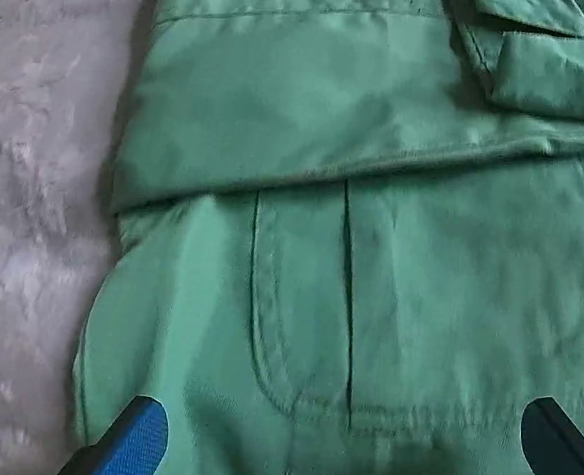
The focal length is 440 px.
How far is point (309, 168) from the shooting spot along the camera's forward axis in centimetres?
17.0

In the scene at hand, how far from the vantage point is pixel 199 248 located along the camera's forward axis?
0.162 meters

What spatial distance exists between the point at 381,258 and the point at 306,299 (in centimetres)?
3.0

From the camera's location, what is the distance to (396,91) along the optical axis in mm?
175

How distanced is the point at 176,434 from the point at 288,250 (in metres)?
0.079

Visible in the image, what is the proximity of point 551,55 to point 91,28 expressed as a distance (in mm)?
258

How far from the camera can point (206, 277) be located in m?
0.159

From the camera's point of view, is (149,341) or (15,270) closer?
(149,341)

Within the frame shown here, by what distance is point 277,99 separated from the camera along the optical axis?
0.181m

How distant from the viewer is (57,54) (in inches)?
9.08

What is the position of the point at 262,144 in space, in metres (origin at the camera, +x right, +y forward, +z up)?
(-0.013, 0.175, 0.038)

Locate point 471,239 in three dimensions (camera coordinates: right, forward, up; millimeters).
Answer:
(66, 150, 0)

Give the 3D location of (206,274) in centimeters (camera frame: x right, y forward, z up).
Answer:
(-3.2, 15.9, -1.3)

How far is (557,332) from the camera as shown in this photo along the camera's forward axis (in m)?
0.128

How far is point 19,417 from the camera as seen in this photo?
6.37 inches

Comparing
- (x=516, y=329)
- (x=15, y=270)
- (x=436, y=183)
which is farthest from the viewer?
(x=15, y=270)

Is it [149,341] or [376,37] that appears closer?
[149,341]

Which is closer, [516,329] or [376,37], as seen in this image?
[516,329]

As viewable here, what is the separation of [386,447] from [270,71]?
0.523ft

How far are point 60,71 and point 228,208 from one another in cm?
16.1

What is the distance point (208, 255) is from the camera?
162 millimetres

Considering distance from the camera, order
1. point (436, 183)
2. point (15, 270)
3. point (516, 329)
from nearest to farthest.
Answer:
point (516, 329)
point (436, 183)
point (15, 270)

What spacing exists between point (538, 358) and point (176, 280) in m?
0.132
